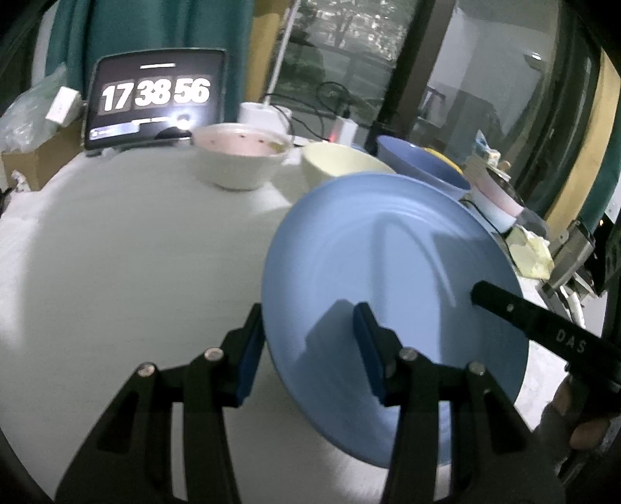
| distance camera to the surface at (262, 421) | 10.9 centimetres |
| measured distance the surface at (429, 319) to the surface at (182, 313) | 16.7 centimetres |
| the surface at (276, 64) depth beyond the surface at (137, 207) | 10.5 centimetres |
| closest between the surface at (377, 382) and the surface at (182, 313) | the surface at (377, 382) |
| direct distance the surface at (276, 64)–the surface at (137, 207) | 31.1 centimetres |
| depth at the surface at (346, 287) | 13.3 centimetres |
